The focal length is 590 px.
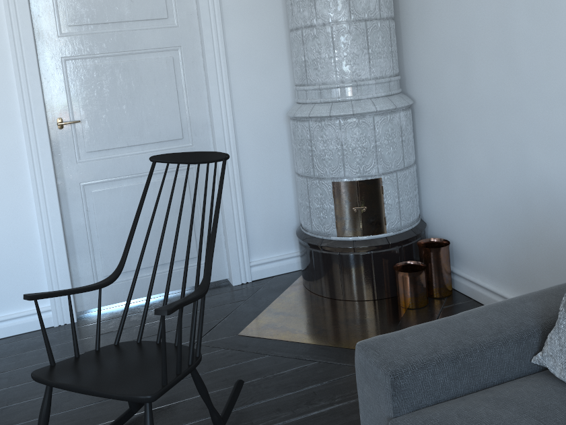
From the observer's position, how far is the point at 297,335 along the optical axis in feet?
9.89

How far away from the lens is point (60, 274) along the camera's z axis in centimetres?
338

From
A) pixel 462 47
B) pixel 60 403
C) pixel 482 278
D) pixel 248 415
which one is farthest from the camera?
pixel 482 278

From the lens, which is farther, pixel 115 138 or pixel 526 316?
pixel 115 138

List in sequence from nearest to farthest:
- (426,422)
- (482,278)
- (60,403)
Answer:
(426,422), (60,403), (482,278)

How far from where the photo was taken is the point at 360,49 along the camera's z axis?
306 cm

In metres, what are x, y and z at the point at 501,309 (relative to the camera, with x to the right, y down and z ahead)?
(0.69, 0.30, 1.94)

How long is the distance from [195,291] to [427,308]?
1490 millimetres

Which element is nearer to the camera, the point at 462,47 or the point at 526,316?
the point at 526,316

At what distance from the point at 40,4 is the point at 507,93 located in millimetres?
2467

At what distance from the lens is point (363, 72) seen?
3096 mm

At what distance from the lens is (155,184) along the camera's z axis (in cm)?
354

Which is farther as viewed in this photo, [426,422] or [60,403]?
[60,403]

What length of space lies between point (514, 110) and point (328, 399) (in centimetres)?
147

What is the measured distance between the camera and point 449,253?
3.36m

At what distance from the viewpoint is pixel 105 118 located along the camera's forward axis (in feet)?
11.0

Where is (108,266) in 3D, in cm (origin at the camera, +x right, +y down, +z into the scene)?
(-102, 31, 355)

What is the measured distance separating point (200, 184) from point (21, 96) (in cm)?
113

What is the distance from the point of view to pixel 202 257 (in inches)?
147

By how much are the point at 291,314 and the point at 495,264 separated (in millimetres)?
1073

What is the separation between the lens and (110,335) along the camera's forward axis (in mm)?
3245

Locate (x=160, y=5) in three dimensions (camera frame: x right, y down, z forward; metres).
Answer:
(-0.72, -1.20, 3.33)

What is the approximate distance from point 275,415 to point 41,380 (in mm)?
878
